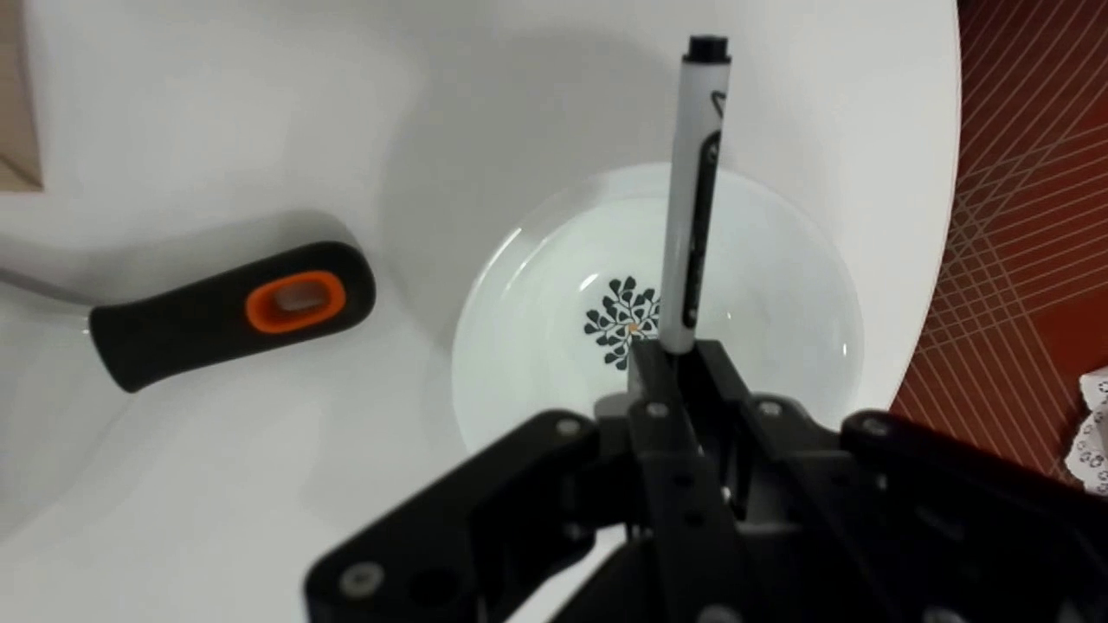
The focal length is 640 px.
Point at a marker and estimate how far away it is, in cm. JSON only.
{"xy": [690, 216], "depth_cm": 14.8}
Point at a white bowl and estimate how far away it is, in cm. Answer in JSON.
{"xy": [519, 346], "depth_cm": 26.6}
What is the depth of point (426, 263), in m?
0.271
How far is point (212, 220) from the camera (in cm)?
25.8
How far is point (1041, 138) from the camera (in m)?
0.557
